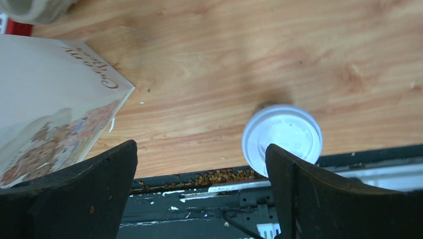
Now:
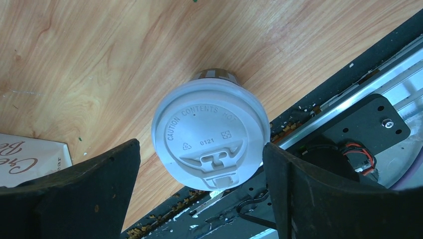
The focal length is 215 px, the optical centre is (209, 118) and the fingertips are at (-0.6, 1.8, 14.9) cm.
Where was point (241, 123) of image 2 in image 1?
[311, 145]
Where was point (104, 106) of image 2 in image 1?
[190, 81]
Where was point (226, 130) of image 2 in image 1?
[299, 143]
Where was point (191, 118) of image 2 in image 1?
[288, 125]
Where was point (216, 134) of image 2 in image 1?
[293, 142]
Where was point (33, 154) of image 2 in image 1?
[115, 80]
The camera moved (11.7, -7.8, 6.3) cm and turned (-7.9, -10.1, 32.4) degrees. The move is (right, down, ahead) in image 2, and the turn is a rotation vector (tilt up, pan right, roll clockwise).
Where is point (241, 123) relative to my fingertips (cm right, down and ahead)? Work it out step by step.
Same point in image 1: (311, 145)
Lens distortion: small
Corrected for the turn = (311, 145) rotated by (7.9, 10.1, -32.4) degrees = (352, 41)
Disparity in x = 352 - 241 = 111 px
Pixels from centre = 352 - 209 = 143 px
Depth = (focal length * move right - pixels from centre * move ahead) / disparity = (215 * 11.7 - 143 * 6.3) / 111 = (2515.5 - 900.9) / 111 = 1614.6 / 111 = 14.5 cm
Right of the camera = (x - centre x) * depth / focal length = (241 - 209) * 14.5 / 215 = 2.2 cm
Down from the camera = (y - centre y) * depth / focal length = (123 - 118) * 14.5 / 215 = 0.3 cm
From the fingertips = (right, down, depth) - fingertips = (2.2, 0.3, 14.5) - (-0.6, 1.8, 14.9) = (2.8, -1.5, -0.4) cm
Would closing now pinch that exact spot? maybe
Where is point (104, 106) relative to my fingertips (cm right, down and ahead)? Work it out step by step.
Same point in image 1: (190, 81)
Lens distortion: small
Corrected for the turn = (190, 81) rotated by (7.9, 10.1, -32.4) degrees = (200, 57)
Disparity in x = 200 - 104 = 96 px
Pixels from centre = 200 - 209 = -9 px
Depth = (focal length * move right - pixels from centre * move ahead) / disparity = (215 * 11.7 - (-9) * 6.3) / 96 = (2515.5 - (-56.7)) / 96 = 2572.2 / 96 = 26.8 cm
Right of the camera = (x - centre x) * depth / focal length = (104 - 209) * 26.8 / 215 = -13.1 cm
Down from the camera = (y - centre y) * depth / focal length = (106 - 118) * 26.8 / 215 = -1.5 cm
From the fingertips = (right, down, depth) - fingertips = (-13.1, -1.5, 26.8) - (-0.6, 1.8, 14.9) = (-12.5, -3.3, 11.9) cm
Would closing now pinch that exact spot? no
